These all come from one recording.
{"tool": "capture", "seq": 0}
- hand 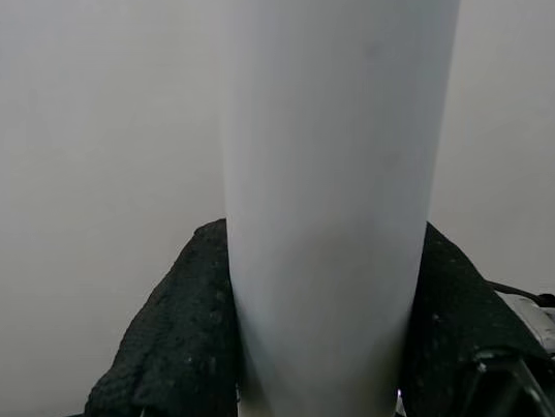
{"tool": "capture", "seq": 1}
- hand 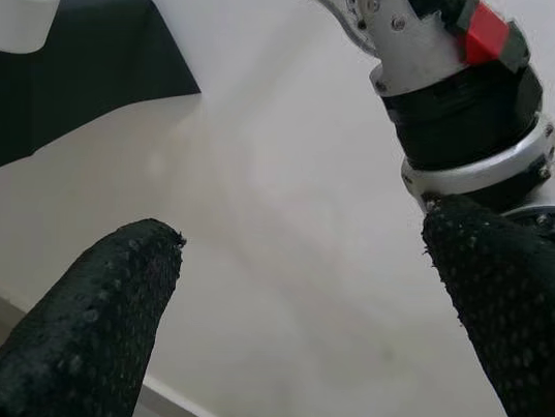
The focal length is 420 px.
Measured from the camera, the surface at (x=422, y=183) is 7.4 inches away.
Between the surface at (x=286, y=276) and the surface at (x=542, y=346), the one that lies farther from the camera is the surface at (x=286, y=276).
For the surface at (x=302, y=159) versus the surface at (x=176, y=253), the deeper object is the surface at (x=302, y=159).
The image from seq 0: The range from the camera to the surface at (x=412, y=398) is 2.7 inches.
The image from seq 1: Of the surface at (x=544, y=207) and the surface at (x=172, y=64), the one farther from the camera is the surface at (x=172, y=64).
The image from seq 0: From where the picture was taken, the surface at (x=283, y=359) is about 2.6 inches away.
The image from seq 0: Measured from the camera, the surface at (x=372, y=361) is 2.7 inches away.
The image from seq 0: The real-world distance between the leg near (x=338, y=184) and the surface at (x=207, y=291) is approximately 1.0 inches.
